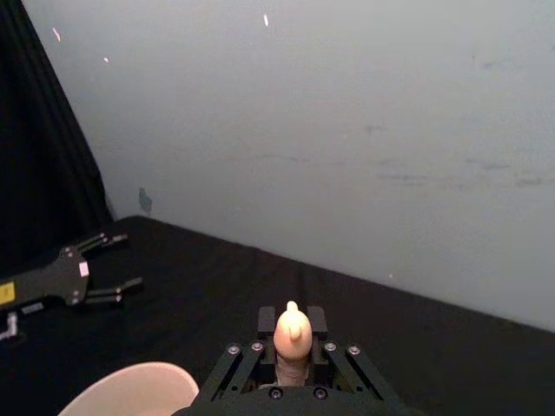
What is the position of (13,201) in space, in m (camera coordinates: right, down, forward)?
(-0.657, -0.017, 0.839)

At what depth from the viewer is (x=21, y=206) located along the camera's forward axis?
85.3cm

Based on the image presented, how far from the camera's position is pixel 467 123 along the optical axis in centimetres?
33.6

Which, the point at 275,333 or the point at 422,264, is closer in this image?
the point at 275,333

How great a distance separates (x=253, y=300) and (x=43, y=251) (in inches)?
28.37

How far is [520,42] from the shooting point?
286 millimetres

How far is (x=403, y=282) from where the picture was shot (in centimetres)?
46.3

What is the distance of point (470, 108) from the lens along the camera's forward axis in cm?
32.9

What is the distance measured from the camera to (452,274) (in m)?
0.413

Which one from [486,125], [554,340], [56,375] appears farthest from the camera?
[56,375]

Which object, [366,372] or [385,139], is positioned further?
[385,139]

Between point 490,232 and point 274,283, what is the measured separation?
0.950 ft

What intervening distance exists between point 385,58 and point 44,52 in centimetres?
86.7

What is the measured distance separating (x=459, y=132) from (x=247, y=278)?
354 millimetres

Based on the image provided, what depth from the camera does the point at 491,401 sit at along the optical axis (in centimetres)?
30.5

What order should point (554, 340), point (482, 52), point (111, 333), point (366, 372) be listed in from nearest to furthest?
point (366, 372)
point (482, 52)
point (554, 340)
point (111, 333)

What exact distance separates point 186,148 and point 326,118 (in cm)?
31.6

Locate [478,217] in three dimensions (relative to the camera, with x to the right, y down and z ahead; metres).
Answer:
(0.215, 0.010, 0.366)

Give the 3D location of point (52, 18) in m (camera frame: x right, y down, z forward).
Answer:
(-0.498, -0.420, 0.749)

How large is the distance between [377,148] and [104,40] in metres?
0.583

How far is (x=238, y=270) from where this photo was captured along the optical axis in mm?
565

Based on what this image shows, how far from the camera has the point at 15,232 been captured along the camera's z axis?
84.8cm

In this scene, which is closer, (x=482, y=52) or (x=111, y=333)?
(x=482, y=52)
